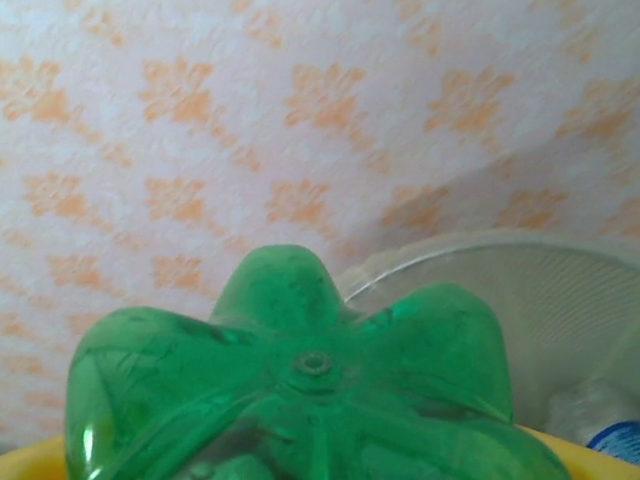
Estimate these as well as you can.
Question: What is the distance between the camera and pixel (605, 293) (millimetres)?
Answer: 228

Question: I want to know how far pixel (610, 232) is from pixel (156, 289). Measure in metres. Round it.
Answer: 0.41

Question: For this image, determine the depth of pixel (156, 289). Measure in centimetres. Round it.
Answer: 45

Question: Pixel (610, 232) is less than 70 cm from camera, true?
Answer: yes

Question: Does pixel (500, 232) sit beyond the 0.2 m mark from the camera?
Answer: yes

